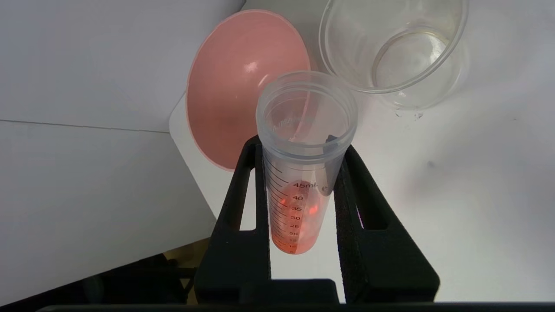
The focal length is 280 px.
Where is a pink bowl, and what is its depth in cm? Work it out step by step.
Pixel: (253, 49)
Edge pixels: (193, 138), (284, 18)
Size in the image = sqrt((284 - 193)^2 + (138 - 18)^2) = 151 px
Real size ≈ 14.7 cm
Distance from the camera = focal length * real size / size in the image = 280 * 14.7 / 151 = 27.3 cm
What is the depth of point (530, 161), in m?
0.203
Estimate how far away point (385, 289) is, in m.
0.061
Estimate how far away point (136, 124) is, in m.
0.400
